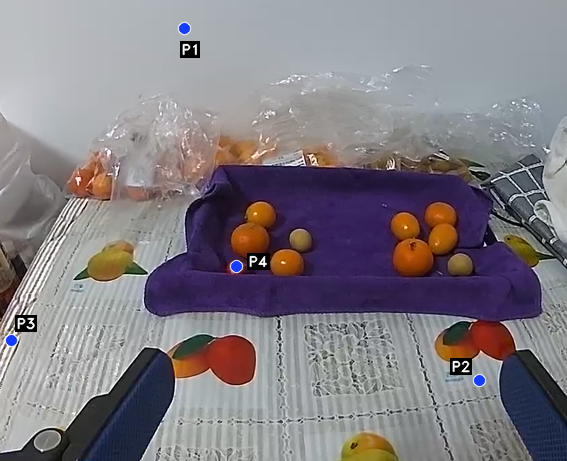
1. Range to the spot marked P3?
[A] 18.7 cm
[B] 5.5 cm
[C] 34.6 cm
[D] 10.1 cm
[C] 34.6 cm
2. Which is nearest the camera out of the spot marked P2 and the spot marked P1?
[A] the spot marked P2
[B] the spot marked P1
[A] the spot marked P2
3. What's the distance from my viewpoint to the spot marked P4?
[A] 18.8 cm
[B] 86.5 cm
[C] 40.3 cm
[C] 40.3 cm
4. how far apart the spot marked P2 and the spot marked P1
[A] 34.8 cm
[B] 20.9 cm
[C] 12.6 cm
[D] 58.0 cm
[D] 58.0 cm
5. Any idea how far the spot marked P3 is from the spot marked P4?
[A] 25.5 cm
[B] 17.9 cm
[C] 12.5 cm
[A] 25.5 cm
